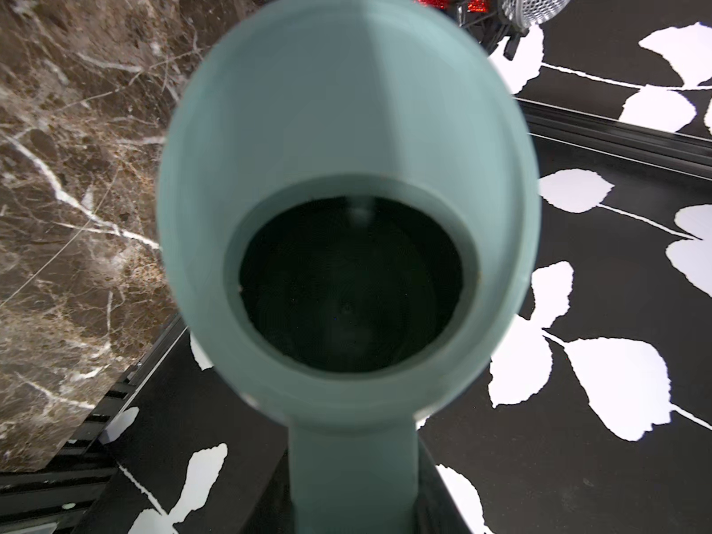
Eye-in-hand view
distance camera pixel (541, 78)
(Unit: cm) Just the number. 46.4
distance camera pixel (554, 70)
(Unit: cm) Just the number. 44.6
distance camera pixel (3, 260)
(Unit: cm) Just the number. 21.5
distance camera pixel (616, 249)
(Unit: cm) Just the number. 39.6
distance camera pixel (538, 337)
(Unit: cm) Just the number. 36.5
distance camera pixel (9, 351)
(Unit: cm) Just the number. 23.7
